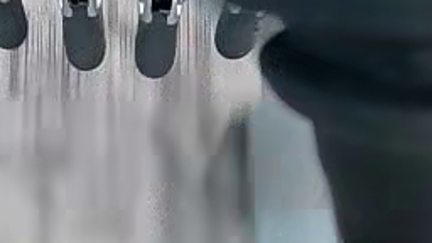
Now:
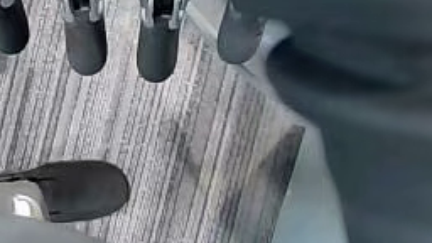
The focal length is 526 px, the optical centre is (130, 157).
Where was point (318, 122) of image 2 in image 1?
on the gripper
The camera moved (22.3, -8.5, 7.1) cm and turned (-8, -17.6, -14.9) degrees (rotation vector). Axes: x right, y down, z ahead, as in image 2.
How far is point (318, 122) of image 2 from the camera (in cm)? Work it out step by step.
Same point in image 1: it moves with the camera, so can't triangulate
Depth ≈ 6.8 cm
